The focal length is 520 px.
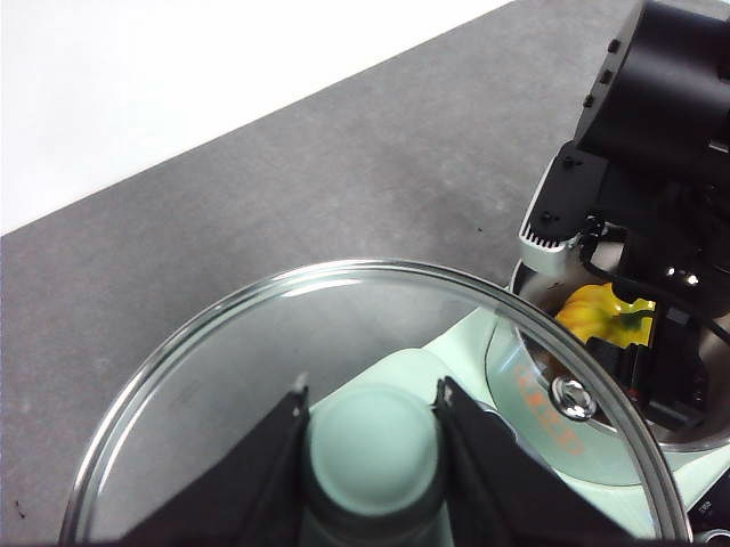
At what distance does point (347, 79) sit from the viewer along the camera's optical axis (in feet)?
2.213

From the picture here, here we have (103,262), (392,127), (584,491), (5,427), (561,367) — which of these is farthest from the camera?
(392,127)

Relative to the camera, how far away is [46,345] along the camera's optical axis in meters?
0.458

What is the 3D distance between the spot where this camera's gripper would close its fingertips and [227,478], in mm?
49

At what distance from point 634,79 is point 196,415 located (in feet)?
0.633

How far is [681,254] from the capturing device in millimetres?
239

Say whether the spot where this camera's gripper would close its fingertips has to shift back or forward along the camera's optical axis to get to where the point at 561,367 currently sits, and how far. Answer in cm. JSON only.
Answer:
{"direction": "forward", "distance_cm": 3.6}

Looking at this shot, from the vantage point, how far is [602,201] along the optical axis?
24.2 centimetres

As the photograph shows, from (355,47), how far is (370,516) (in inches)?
25.25

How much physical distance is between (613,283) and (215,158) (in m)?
0.463

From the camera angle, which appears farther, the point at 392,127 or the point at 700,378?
the point at 392,127

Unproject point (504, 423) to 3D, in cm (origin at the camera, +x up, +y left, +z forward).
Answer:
(-7.0, -6.1, 24.3)

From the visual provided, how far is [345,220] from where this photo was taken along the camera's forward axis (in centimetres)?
53.9

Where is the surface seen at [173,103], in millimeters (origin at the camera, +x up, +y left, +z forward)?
(177, 207, 539)

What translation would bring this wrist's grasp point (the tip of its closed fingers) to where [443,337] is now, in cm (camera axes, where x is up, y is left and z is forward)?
(-1.7, -5.0, 25.8)

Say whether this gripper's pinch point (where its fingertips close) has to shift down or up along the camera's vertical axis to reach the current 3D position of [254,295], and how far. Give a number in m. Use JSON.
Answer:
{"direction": "up", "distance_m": 0.023}

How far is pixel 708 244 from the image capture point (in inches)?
9.01

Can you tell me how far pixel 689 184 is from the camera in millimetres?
215

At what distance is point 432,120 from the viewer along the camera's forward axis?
62.5 cm

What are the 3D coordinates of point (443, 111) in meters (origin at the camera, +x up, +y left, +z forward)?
(0.200, -0.085, 0.634)

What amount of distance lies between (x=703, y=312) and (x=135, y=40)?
0.487m

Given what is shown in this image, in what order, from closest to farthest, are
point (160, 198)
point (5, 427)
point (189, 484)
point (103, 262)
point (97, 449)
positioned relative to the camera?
point (189, 484), point (97, 449), point (5, 427), point (103, 262), point (160, 198)

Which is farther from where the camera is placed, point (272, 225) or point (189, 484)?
point (272, 225)

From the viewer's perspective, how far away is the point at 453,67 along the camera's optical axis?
26.93 inches

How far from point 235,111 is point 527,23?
1.438ft

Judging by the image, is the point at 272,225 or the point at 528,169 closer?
the point at 272,225

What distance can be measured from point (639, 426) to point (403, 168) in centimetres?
47.1
